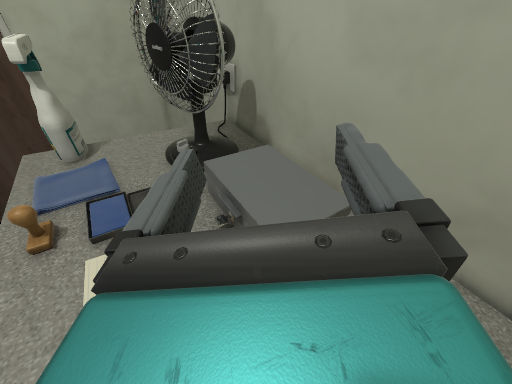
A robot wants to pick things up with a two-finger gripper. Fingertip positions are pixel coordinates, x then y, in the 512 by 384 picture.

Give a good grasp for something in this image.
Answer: [[7, 227], [49, 216]]

